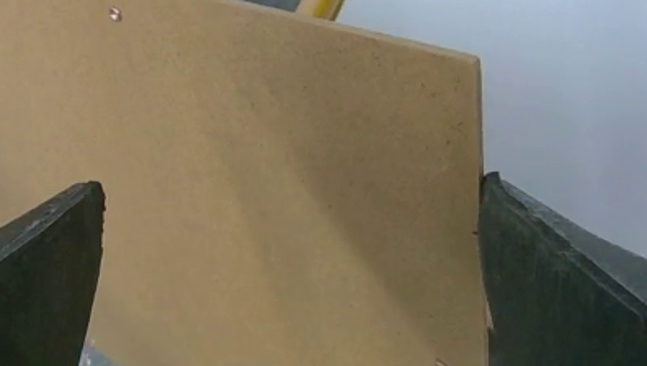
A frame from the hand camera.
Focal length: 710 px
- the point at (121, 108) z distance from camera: 230 mm
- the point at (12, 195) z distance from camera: 366 mm
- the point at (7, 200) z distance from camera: 377 mm
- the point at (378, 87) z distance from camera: 149 mm
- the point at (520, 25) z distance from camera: 404 mm
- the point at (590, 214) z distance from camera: 357 mm
